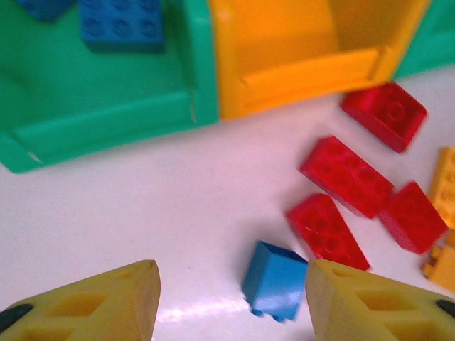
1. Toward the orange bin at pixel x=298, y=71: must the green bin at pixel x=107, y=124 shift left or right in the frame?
Right
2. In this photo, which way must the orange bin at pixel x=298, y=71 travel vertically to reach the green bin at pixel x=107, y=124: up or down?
Down
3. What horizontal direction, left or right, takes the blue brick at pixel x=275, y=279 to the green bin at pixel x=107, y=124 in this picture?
Left
